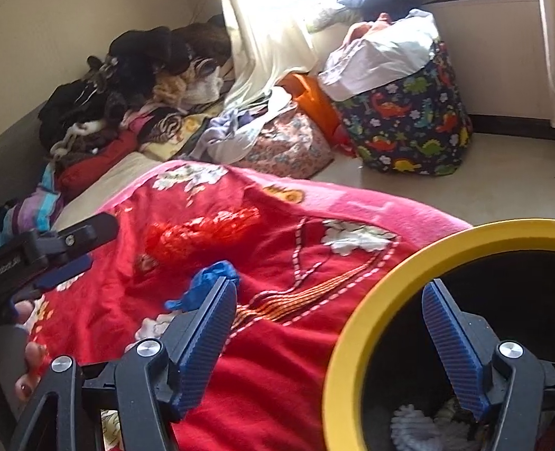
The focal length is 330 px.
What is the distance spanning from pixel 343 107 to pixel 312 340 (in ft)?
3.689

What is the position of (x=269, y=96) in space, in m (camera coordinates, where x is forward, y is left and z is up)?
(1.603, 0.057, 0.668)

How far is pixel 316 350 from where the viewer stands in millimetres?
247

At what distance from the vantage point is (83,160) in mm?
1450

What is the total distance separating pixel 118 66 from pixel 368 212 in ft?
5.889

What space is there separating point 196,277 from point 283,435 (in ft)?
0.606

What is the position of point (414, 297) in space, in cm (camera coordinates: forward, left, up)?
(24.3, -11.0, -6.0)

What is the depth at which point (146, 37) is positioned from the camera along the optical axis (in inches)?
60.66

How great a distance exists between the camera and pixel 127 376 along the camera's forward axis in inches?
2.80

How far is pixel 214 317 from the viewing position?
0.107 m

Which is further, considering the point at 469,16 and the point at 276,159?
the point at 276,159

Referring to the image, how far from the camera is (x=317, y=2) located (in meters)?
1.610

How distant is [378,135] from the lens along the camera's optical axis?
46.04 inches

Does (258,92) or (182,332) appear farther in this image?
(258,92)

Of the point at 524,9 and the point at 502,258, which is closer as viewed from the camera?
the point at 502,258

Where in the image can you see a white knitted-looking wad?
(417, 434)

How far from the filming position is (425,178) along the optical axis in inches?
47.36

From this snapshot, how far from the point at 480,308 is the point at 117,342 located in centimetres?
38.9
